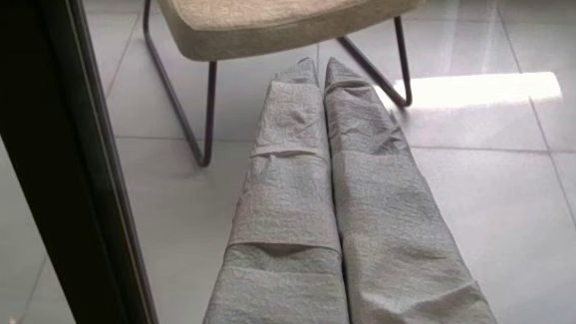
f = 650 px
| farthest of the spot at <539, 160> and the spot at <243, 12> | the spot at <539, 160> |
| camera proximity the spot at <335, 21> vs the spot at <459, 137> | the spot at <335, 21> |
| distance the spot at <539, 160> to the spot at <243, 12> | 0.78 m |
